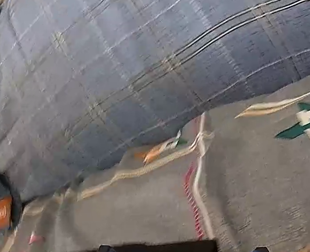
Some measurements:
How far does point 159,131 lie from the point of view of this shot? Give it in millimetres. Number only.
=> 461
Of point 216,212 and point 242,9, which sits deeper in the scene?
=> point 242,9
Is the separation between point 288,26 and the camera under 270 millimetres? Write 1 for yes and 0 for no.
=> 0
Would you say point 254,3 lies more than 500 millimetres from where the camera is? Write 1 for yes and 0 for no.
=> 0
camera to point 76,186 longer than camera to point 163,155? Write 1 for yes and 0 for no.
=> 1
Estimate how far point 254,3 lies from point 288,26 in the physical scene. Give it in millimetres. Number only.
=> 60
